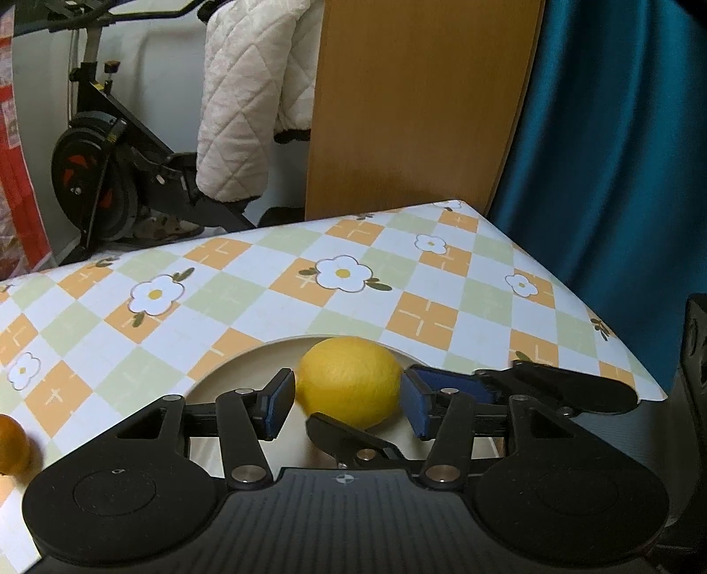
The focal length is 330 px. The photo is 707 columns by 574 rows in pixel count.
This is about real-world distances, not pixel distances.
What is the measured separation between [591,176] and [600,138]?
63mm

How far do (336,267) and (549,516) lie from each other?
29.5 cm

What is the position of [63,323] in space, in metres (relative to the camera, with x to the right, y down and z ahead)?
(-0.263, 0.023, 0.224)

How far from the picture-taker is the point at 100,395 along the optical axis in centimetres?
18.5

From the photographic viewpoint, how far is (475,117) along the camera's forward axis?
0.413 meters

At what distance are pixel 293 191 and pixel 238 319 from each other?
0.916 meters

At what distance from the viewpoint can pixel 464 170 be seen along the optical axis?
0.475m

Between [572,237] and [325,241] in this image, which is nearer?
[325,241]

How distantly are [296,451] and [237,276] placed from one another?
17.8 cm

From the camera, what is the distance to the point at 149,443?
63mm

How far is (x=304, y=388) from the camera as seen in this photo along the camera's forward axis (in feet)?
0.521

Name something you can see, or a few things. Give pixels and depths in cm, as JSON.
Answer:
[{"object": "lemon", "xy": [351, 382], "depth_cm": 14.9}, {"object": "plate", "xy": [248, 369], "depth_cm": 20.1}]

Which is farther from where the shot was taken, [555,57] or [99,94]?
[99,94]

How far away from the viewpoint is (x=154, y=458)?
0.192ft

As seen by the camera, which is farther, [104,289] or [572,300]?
[572,300]

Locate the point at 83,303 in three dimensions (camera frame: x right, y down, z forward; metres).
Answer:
(-0.254, 0.005, 0.246)

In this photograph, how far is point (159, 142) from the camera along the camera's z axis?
778mm

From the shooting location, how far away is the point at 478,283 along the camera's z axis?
1.080 ft
